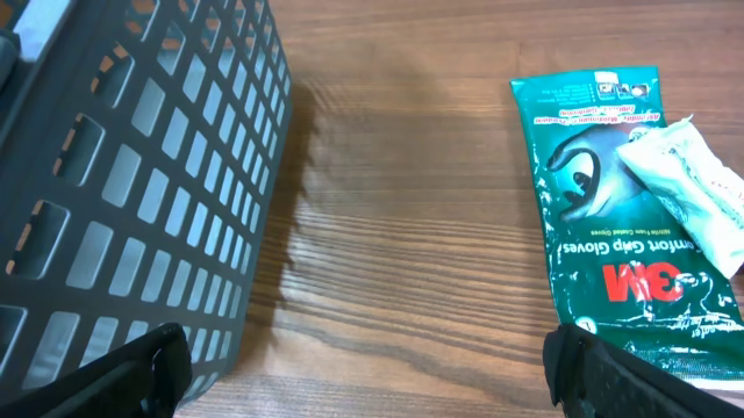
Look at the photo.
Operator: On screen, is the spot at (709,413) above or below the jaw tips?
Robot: below
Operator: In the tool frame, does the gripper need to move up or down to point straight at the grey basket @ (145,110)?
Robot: up
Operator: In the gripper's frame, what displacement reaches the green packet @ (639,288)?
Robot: 8.5 in to the right, 4.6 in down and 6.8 in forward
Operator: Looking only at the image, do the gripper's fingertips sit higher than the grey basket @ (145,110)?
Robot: nope
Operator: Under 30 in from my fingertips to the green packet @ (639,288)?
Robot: yep
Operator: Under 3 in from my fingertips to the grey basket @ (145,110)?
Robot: nope
